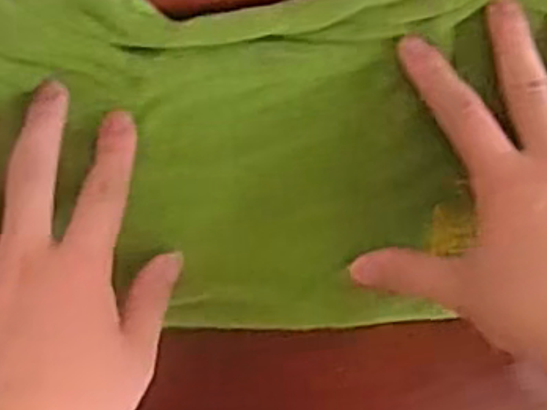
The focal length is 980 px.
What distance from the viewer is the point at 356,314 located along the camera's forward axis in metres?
0.450

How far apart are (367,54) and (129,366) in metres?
0.172

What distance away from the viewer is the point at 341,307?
0.449m

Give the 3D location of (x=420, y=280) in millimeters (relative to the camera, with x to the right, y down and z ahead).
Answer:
(65, 33, 434)

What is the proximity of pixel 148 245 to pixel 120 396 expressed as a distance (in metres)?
0.077

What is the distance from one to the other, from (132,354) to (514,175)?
0.569ft

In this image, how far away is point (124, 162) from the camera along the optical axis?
41.9cm

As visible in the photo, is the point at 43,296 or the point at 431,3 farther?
the point at 431,3

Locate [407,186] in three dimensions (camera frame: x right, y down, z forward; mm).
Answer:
(61, -9, 447)

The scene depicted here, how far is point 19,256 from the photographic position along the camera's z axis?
0.390 m

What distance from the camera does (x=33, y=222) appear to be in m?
0.400

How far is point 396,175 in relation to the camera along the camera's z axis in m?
0.446

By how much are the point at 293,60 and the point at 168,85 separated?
56mm

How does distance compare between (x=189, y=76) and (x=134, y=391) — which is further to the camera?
(x=189, y=76)

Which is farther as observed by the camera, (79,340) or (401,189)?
(401,189)

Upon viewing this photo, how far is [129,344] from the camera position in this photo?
1.295ft

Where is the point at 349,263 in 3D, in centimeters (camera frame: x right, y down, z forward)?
(3.5, 2.6, 44.8)

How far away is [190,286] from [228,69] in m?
0.098

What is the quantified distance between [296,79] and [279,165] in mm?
39

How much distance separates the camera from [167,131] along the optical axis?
43.4cm

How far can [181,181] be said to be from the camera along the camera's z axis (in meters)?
0.438
